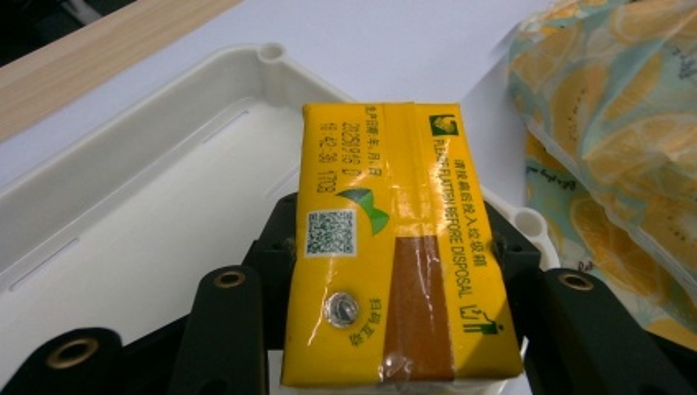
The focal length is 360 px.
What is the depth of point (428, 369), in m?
0.07
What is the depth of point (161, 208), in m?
0.20
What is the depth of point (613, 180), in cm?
15.1
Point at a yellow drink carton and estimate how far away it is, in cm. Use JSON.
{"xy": [401, 247], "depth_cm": 7.8}
